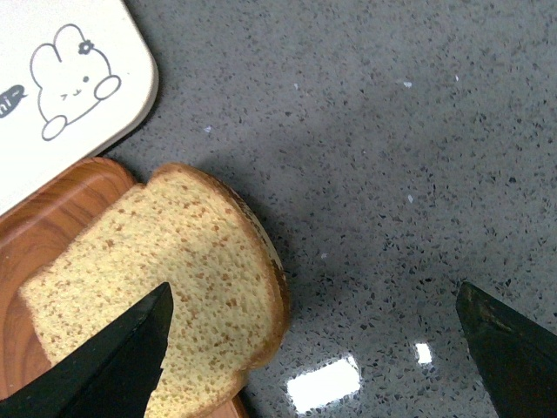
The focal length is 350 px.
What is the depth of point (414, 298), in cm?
16.2
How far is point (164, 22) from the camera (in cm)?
22.0
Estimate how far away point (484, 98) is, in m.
0.166
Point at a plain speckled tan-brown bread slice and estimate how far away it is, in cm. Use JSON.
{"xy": [183, 230], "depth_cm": 15.7}
